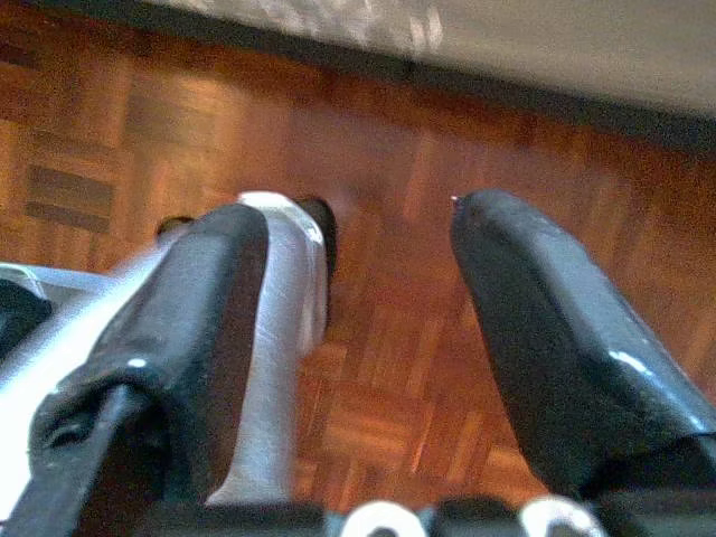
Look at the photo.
From the viewpoint of this photo, the point at (594, 289) is 6 cm away.
The direct distance between the point at (463, 251) and the point at (594, 289) works out to 4 cm.
Out of the point at (651, 283) and the point at (463, 251), the one further from the camera is the point at (651, 283).
Along the camera's viewing axis, the point at (6, 217) is 68 cm out.
The camera sees the point at (367, 491) at a depth of 76 cm.
